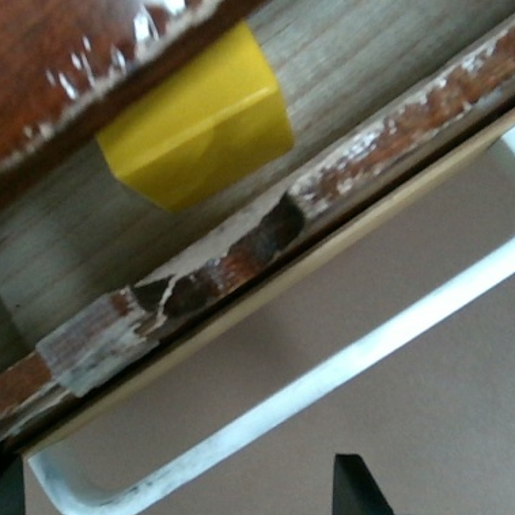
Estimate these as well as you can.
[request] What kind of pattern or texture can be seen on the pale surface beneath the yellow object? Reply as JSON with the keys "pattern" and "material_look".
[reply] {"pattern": "streaky grain lines", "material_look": "wood"}
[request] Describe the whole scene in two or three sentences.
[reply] The camera looks down at what seems to be an open wooden drawer or box with worn, reddish-brown edges, with a yellow block-like object lying inside. Below it, a pale curved strip crosses a plain brownish surface. Dark gripper tips show at the bottom of the photo.
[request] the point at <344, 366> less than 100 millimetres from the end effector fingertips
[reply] yes
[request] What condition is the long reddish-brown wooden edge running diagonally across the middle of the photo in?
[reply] It is worn and damaged, with its finish chipped and peeling.
